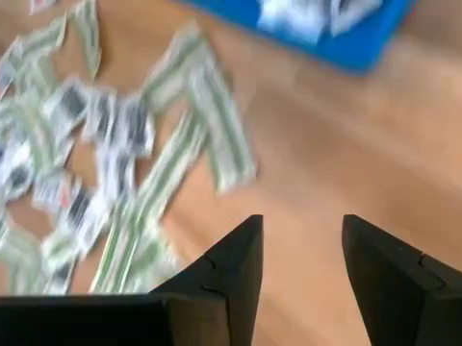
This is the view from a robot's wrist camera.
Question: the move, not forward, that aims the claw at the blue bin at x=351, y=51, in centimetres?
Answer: 3.2 cm to the right, then 5.8 cm up.

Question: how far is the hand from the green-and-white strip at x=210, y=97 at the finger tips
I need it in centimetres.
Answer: Approximately 14.8 cm.

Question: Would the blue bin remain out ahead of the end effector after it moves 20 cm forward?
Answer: No.

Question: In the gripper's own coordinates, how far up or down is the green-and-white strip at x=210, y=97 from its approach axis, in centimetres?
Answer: 2.8 cm up.

